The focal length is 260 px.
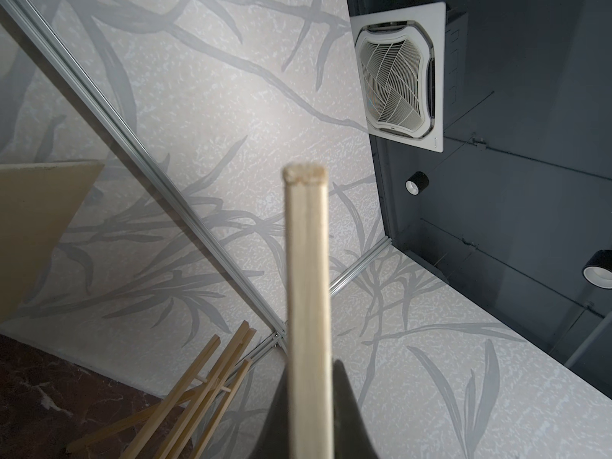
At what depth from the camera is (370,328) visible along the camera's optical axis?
0.91 metres

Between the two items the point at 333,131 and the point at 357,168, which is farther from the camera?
the point at 357,168

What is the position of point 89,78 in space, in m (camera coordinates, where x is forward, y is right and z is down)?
(0.419, -0.342, -0.223)

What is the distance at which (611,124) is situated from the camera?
175.2 cm

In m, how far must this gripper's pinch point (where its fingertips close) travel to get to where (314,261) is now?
0.06

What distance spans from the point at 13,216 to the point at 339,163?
683mm

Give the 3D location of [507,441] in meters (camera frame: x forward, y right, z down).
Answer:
(0.612, 0.495, 0.487)

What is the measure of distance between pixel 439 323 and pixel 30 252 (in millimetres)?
993

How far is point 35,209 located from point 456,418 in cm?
95.2

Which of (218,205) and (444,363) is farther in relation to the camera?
(444,363)

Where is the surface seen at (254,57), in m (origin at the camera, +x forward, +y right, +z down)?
(0.551, -0.109, -0.343)

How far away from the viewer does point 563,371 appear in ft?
2.15

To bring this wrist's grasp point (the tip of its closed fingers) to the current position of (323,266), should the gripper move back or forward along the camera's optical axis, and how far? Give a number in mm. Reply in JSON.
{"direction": "back", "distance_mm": 36}

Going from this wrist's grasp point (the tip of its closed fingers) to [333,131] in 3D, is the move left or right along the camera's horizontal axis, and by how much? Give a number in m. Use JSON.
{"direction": "right", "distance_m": 0.076}

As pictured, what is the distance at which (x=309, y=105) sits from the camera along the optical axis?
66.4cm

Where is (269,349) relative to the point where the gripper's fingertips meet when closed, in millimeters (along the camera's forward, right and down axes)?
(878, -139, 371)

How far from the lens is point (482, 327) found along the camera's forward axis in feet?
2.58

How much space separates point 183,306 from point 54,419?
30.1cm

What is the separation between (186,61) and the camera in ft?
1.63

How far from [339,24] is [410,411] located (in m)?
0.97

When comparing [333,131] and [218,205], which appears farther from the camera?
[333,131]

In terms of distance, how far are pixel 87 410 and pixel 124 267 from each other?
280 mm

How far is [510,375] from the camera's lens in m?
0.69

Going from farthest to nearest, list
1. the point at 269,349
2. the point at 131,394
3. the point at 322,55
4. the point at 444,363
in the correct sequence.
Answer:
1. the point at 269,349
2. the point at 444,363
3. the point at 131,394
4. the point at 322,55

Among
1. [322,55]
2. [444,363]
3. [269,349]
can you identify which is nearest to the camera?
[322,55]

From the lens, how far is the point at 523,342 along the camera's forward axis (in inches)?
28.50

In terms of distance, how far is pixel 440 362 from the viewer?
768 millimetres
